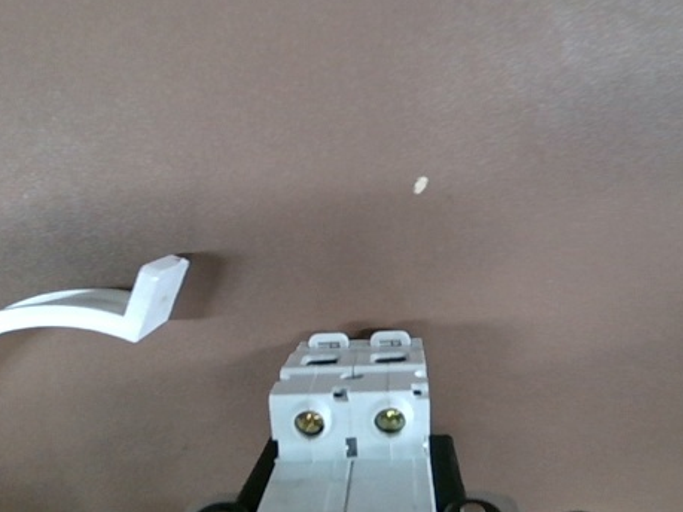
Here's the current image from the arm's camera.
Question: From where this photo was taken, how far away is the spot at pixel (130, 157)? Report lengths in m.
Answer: 0.171 m

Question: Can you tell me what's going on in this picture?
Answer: A white two-pole circuit breaker sits at the bottom edge between black gripper parts, over a plain brown surface with a curved white piece at the left and a small pale speck.

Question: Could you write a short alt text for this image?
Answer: A white circuit breaker and a curved white part against a plain brown surface.

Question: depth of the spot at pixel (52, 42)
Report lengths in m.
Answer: 0.168 m

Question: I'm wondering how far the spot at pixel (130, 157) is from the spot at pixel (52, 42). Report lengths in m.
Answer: 0.037 m

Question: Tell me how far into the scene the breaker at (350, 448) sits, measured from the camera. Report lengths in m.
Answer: 0.130 m

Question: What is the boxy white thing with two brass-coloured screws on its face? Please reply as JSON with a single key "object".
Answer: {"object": "circuit breaker"}

